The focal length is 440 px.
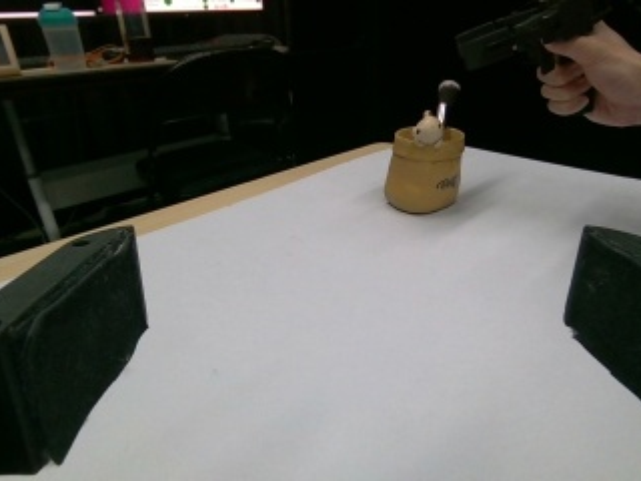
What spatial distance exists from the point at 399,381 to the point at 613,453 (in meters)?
0.112

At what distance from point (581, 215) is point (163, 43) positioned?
1.707 m

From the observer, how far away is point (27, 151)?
4.666ft

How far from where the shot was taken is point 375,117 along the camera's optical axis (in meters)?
1.636

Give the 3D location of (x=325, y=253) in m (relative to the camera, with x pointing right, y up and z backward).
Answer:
(0.005, -0.012, -0.406)

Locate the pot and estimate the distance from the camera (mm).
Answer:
(423, 171), 450 mm

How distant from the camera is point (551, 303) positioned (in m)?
0.324

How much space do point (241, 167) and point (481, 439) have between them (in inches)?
48.97

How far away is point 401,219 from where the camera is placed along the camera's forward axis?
1.535 ft

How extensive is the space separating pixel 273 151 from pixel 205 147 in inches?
9.76

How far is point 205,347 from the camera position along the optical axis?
11.67 inches

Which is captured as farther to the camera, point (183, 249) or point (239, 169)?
point (239, 169)

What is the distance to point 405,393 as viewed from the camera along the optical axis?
0.254 m

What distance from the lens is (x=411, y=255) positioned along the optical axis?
0.397 meters

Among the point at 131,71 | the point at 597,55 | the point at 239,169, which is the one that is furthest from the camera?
the point at 239,169

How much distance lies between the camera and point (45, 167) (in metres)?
1.711

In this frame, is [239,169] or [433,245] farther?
[239,169]

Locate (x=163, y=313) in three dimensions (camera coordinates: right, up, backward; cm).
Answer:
(-12.0, -5.6, -33.4)
